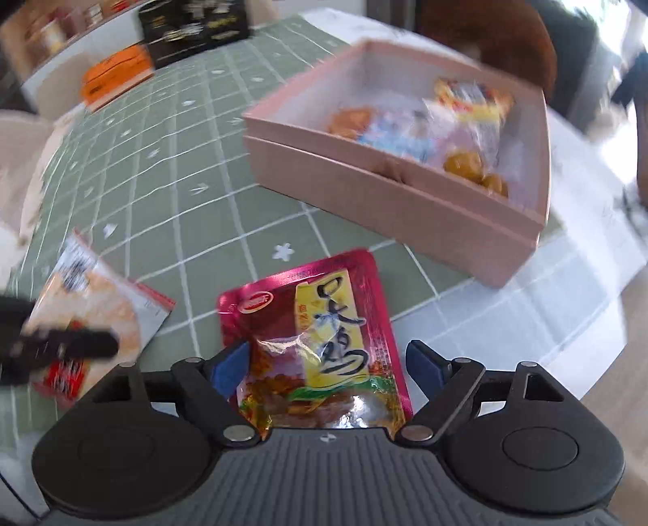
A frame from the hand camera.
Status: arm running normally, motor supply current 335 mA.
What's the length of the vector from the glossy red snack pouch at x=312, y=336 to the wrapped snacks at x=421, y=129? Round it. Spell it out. Sixteen centimetres.
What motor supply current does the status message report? The motor supply current is 335 mA.
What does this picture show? It shows a robot gripper reaching over a table that holds snack packets and an open box with more items inside.
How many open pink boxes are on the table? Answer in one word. One
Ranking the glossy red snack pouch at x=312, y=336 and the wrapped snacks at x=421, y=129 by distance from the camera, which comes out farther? The wrapped snacks.
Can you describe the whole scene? A table covered with a green and white checked cloth holds a shiny red packet, a clear packet of food and an open pink box with wrapped items in it. An orange object and a black box sit toward the back. Dark gripper parts fill the bottom edge of the view.
